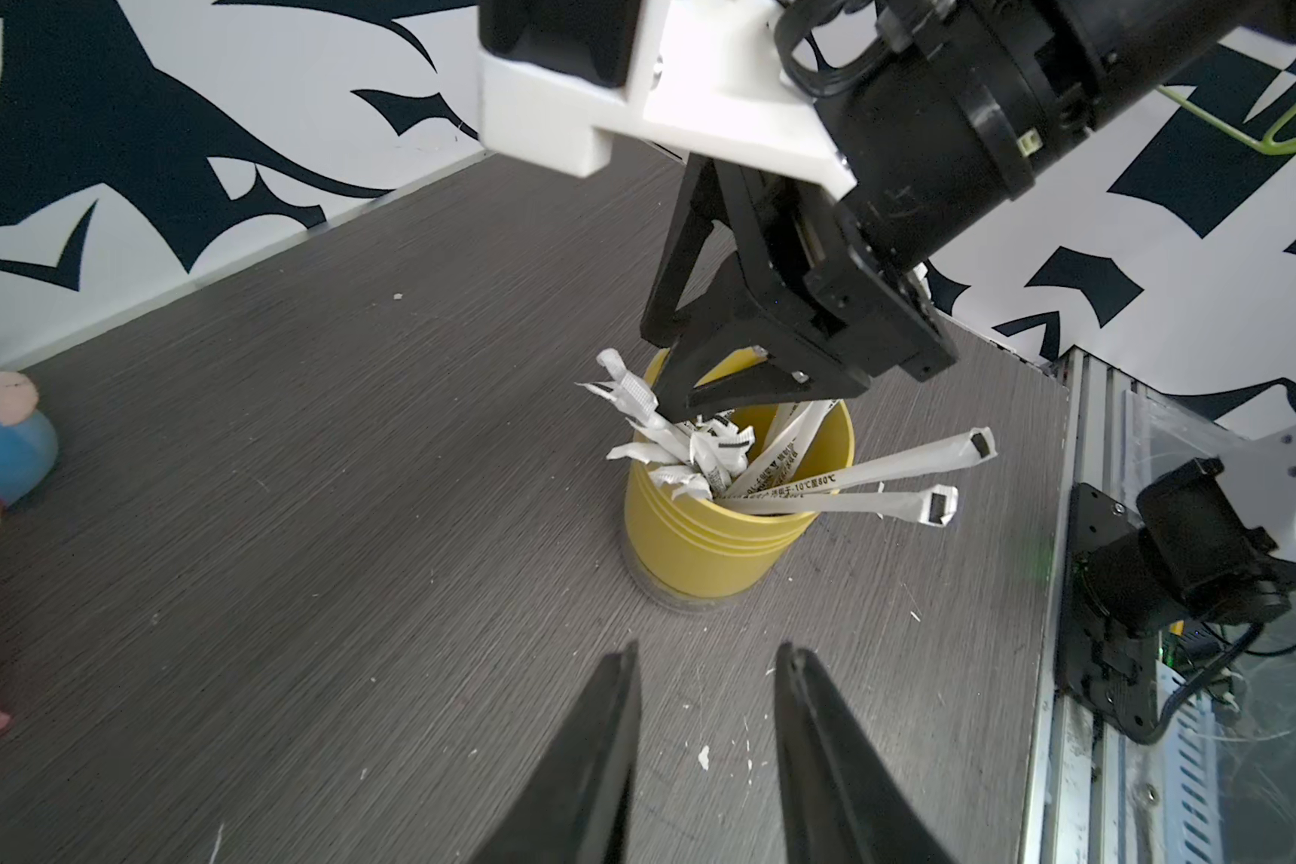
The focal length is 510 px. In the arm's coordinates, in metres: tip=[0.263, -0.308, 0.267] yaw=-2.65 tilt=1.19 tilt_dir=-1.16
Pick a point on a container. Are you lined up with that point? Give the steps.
Container: pixel (698, 531)
Spot straight below the gripper: (612, 796)
Offset right in the image ≈ 0.024 m
Offset up in the image ≈ 0.091 m
Image right, in the arm's axes = (cos(yaw), sin(yaw)) = (cos(-2.65), sin(-2.65)) = (-0.882, -0.472)
Image up, in the arm's axes = (-sin(yaw), cos(yaw)) = (0.472, -0.882)
Move = offset right · image right + offset up · image up = 0.024 · (-0.882, -0.472) + 0.091 · (0.472, -0.882) = (0.022, -0.092) m
Goal = tip + move = (0.263, -0.308) + (0.022, -0.092) = (0.285, -0.400) m
Length of the move = √(0.022² + (-0.092)²) = 0.095 m
Lined up (within 0.02 m)? 0.095 ≥ 0.02, so no
